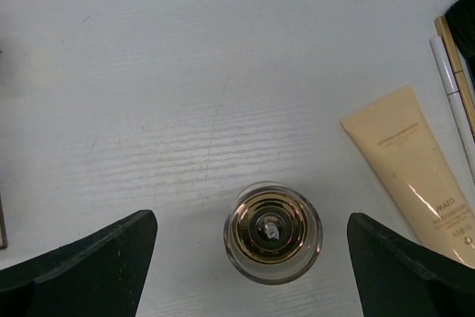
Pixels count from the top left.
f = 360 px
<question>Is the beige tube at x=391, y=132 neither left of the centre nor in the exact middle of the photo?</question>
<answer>yes</answer>
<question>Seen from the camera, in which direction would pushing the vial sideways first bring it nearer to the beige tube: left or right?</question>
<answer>right</answer>
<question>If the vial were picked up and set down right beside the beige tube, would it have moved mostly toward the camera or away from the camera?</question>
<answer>away from the camera</answer>
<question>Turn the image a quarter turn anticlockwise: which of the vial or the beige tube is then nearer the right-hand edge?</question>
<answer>the vial</answer>
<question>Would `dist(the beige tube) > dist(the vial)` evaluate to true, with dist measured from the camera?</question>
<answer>yes</answer>
